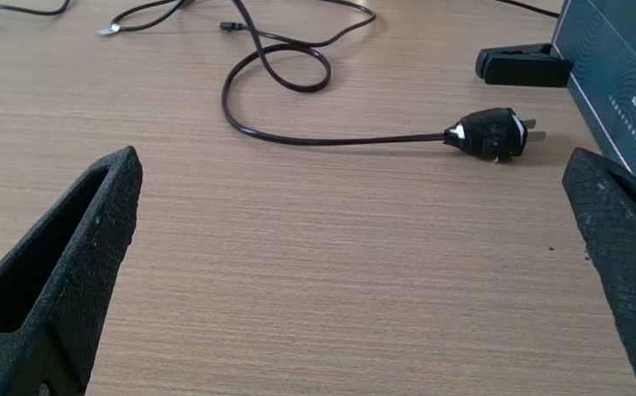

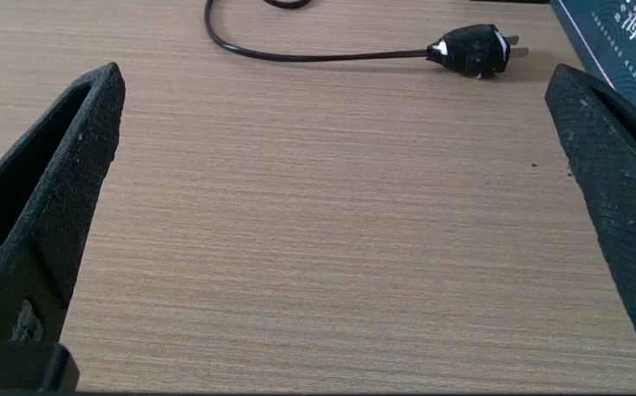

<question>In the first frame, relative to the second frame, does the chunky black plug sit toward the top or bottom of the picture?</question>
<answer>bottom</answer>
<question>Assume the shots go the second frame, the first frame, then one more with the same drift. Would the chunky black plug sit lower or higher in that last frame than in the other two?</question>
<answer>lower</answer>
